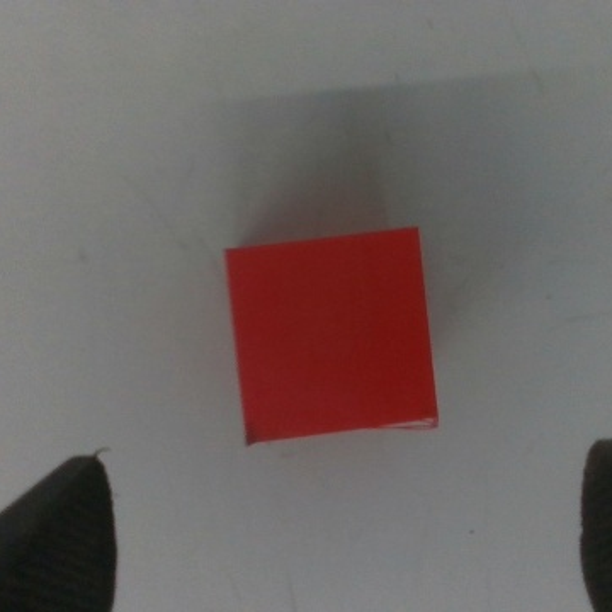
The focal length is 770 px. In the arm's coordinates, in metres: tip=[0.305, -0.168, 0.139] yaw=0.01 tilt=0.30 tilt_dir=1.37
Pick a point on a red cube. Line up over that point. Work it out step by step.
Red cube: at (328, 334)
Where the gripper would land: (329, 401)
Offset right in the picture: about 0.001 m
Offset up in the picture: about 0.017 m
Picture right, in the arm's axes = (cos(yaw), sin(yaw)) = (cos(0.01), sin(0.01)) = (1.000, 0.010)
Picture up, in the arm's axes = (-sin(yaw), cos(yaw)) = (-0.010, 1.000)
Move = offset right * picture right + offset up * picture up = 0.001 * (1.000, 0.010) + 0.017 * (-0.010, 1.000) = (0.001, 0.017) m
Target = tip + move = (0.305, -0.168) + (0.001, 0.017) = (0.306, -0.151) m
Distance to move = sqrt(0.001^2 + 0.017^2) = 0.017 m
Already lined up (within 0.02 m)? 0.017 < 0.02, so yes
